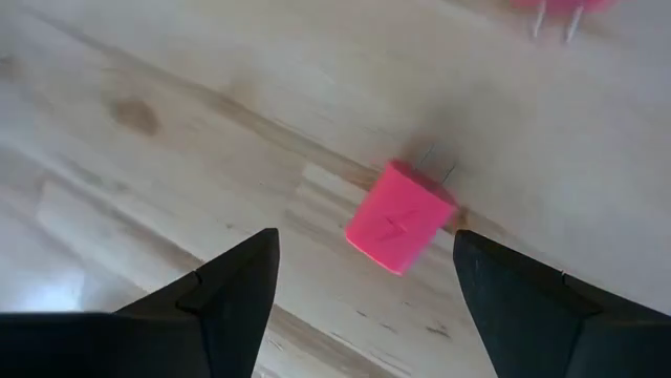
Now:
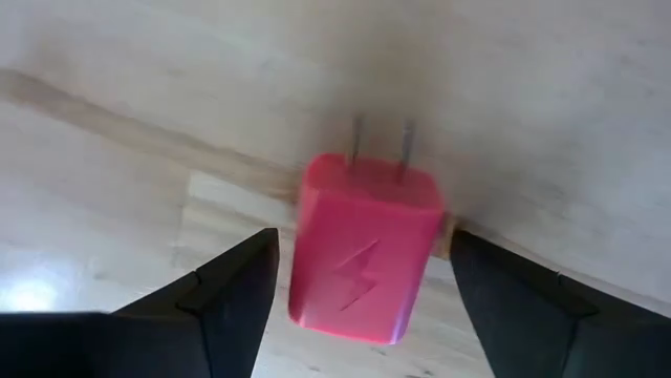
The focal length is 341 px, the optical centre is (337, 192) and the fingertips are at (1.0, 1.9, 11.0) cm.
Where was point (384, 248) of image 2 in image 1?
[418, 215]
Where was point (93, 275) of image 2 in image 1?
[224, 224]
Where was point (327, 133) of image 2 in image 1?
[401, 152]
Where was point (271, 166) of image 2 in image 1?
[360, 166]
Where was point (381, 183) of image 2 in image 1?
[425, 185]
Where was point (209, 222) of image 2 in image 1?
[312, 196]
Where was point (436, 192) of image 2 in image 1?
[454, 201]
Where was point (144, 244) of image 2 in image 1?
[265, 206]
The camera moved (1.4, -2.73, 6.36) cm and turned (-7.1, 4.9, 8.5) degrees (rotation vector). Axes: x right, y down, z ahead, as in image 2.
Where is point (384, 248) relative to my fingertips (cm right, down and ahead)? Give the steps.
In image 1: (418, 215)
Lens distortion: small
With the camera's turn undone = (418, 215) rotated by (7.1, -4.9, -8.5) degrees = (387, 163)
Parallax in y = 163 - 248 = -85 px
Pixels from centre = 163 - 192 = -29 px
Depth = (focal length * move down - pixels from centre * move ahead) / parallax = (341 * (-2.73) - (-29) * 6.36) / (-85) = (-930.93 - (-184.44)) / (-85) = -746.49 / (-85) = 8.8 cm
Right of the camera = (x - centre x) * depth / focal length = (384 - 337) * 8.8 / 341 = 1.2 cm
Down from the camera = (y - centre y) * depth / focal length = (248 - 192) * 8.8 / 341 = 1.4 cm
From the fingertips = (right, down, depth) - fingertips = (1.2, 1.4, 8.8) - (1.0, 1.9, 11.0) = (0.2, -0.5, -2.2) cm
Is that point where the fingertips would close? maybe
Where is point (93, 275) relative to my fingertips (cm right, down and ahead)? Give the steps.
In image 1: (224, 224)
Lens distortion: small
With the camera's turn undone = (224, 224) rotated by (7.1, -4.9, -8.5) degrees = (195, 201)
Parallax in x = 195 - 93 = 102 px
Pixels from centre = 195 - 337 = -142 px
Depth = (focal length * move right - pixels from centre * move ahead) / parallax = (341 * 1.4 - (-142) * 6.36) / 102 = (477.4 - (-903.12)) / 102 = 1380.52 / 102 = 13.5 cm
Right of the camera = (x - centre x) * depth / focal length = (93 - 337) * 13.5 / 341 = -9.7 cm
Down from the camera = (y - centre y) * depth / focal length = (275 - 192) * 13.5 / 341 = 3.3 cm
From the fingertips = (right, down, depth) - fingertips = (-9.7, 3.3, 13.5) - (1.0, 1.9, 11.0) = (-10.7, 1.4, 2.5) cm
Is that point where the fingertips would close? no
